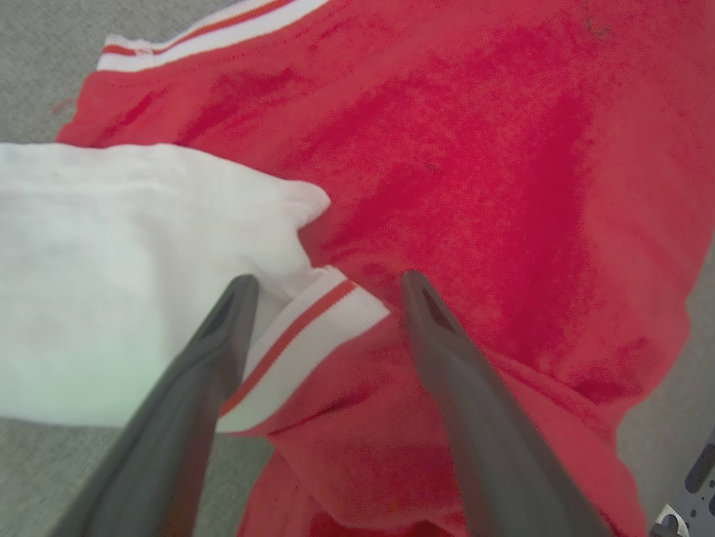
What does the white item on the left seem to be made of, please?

It seems to be made of soft fabric.

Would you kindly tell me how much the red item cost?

Sorry, the photo can't tell me that.

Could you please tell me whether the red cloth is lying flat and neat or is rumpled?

The red cloth is rumpled, with loose folds and creases.

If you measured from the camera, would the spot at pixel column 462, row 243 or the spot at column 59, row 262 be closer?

spot at column 59, row 262

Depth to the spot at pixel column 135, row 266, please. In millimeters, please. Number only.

100

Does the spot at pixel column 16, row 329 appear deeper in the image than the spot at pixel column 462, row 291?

no

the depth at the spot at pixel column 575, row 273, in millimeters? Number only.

123

